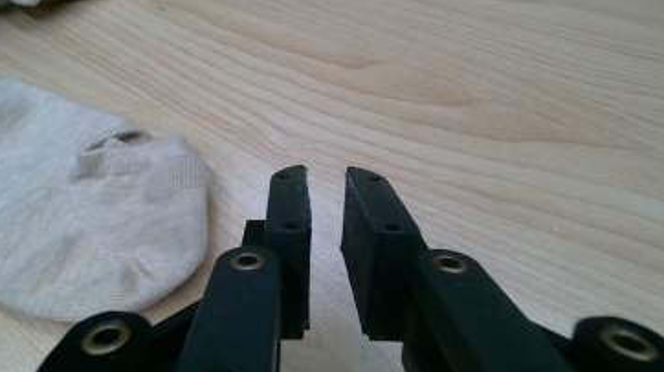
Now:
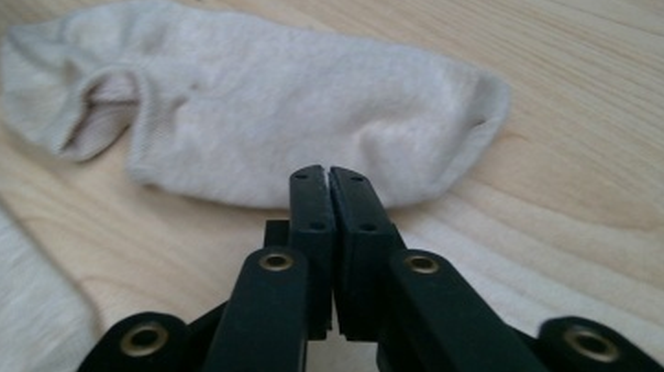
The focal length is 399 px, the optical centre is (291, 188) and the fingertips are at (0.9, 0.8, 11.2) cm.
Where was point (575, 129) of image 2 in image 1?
[420, 55]
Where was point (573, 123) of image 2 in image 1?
[420, 52]
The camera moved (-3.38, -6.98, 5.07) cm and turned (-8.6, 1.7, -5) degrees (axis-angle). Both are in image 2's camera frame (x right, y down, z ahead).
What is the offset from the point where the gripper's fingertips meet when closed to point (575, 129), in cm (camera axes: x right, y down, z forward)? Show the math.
Match in image 1: (420, 55)
Lens distortion: small
Without the rotation = (420, 55) rotated by (8.6, -1.7, 5) degrees = (429, -2)
Parallax in x = 429 − 575 = -146 px
Pixels from centre = 429 − 291 = 138 px
Depth = (focal length × move right − pixels from centre × move ahead) / parallax = (399 × (-3.38) − 138 × 5.07) / (-146) = (-1348.62 − 699.66) / (-146) = -2048.28 / (-146) = 14.0 cm
Right of the camera = (x − centre x) × depth / focal length = (575 − 291) × 14.0 / 399 = 10.0 cm
Down from the camera = (y − centre y) × depth / focal length = (129 − 188) × 14.0 / 399 = -2.1 cm
Offset = (right, down, depth) − fingertips = (10.0, -2.1, 14.0) − (0.9, 0.8, 11.2) = (9.1, -2.9, 2.8) cm
If I closed now, would that point be between the fingertips? no
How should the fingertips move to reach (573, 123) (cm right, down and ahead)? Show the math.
Match in image 1: (420, 52)
Lens distortion: small
Without the rotation = (420, 52) rotated by (8.6, -1.7, 5) degrees = (429, -5)
Parallax in x = 429 − 573 = -144 px
Pixels from centre = 429 − 291 = 138 px
Depth = (focal length × move right − pixels from centre × move ahead) / parallax = (399 × (-3.38) − 138 × 5.07) / (-144) = (-1348.62 − 699.66) / (-144) = -2048.28 / (-144) = 14.2 cm
Right of the camera = (x − centre x) × depth / focal length = (573 − 291) × 14.2 / 399 = 10.0 cm
Down from the camera = (y − centre y) × depth / focal length = (123 − 188) × 14.2 / 399 = -2.3 cm
Offset = (right, down, depth) − fingertips = (10.0, -2.3, 14.2) − (0.9, 0.8, 11.2) = (9.1, -3.1, 3.0) cm
If I closed now, would that point be between the fingertips? no
